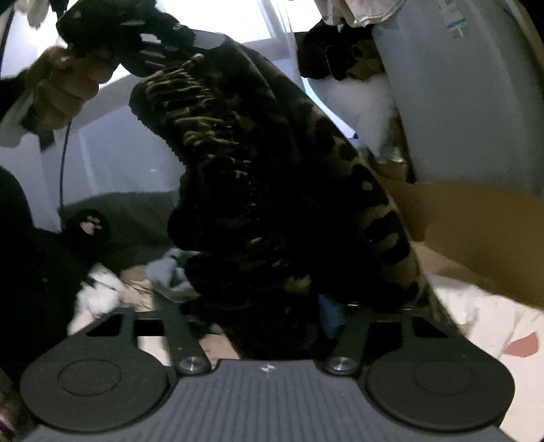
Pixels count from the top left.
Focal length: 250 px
Need to know the nearer one: point column 440, row 250 or point column 473, row 319.
[A] point column 473, row 319
[B] point column 440, row 250
A
Relative to the camera, is point column 362, row 348 farther off than point column 276, row 18?
[A] Yes
[B] No
B
What distance is there between point column 72, row 184 and point column 276, row 18?
[A] 196.6 inches
[B] 104.7 inches
[C] 55.8 inches
C
From where the camera sits, does point column 427, row 216 lie nearer than point column 432, row 85?
[A] No
[B] Yes
A
So how far is point column 440, row 250 from point column 427, row 216?
[A] 2.1 inches
[B] 10.1 inches
[C] 4.6 inches
C
How far is point column 72, row 184 from where the picture was taken?
[A] 30.2 inches
[B] 63.6 inches
[C] 92.3 inches
[D] 43.8 inches
D
